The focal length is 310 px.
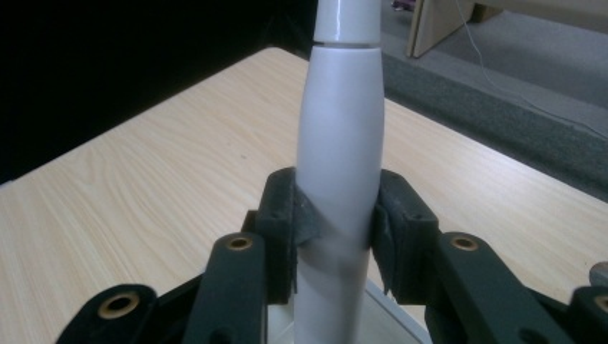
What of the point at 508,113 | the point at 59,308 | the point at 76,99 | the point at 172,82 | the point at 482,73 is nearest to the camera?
the point at 59,308

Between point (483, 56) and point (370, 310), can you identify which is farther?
point (483, 56)

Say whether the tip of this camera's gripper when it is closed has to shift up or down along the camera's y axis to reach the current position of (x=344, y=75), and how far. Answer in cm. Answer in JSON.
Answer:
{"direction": "up", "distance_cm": 3.1}

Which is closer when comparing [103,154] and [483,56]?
[103,154]

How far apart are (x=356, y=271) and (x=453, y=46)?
6.336ft

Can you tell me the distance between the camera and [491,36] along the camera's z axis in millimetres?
1739

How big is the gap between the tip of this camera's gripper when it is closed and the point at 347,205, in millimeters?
26

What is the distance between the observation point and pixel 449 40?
68.24 inches

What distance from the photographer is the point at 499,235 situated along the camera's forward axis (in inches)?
11.53

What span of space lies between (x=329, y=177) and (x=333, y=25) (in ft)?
0.13

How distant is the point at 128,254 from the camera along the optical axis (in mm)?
308

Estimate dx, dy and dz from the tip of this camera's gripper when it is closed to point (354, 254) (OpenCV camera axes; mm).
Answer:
(6, 18, -20)

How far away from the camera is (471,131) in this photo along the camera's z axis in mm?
1319

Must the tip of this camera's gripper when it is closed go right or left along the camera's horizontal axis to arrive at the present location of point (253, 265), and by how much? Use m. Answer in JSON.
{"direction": "left", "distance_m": 0.019}

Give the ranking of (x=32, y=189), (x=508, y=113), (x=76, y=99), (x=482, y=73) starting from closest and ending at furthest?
(x=32, y=189) → (x=76, y=99) → (x=508, y=113) → (x=482, y=73)

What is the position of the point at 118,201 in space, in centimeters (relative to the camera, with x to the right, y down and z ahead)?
(-21.0, 3.4, 35.1)

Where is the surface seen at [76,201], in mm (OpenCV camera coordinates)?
(-261, 34, 356)

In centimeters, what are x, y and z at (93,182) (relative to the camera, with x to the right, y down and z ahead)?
(-25.2, 1.3, 37.3)

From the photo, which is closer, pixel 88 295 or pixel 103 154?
pixel 88 295

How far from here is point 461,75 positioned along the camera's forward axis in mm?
1532

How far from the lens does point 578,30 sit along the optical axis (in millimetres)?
1705

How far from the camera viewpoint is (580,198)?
313 millimetres

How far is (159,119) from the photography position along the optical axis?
440mm

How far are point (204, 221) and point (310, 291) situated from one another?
252 mm

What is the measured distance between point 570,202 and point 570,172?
1.12m

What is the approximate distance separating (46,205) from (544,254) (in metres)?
0.52

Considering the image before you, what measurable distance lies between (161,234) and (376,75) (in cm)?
30.4
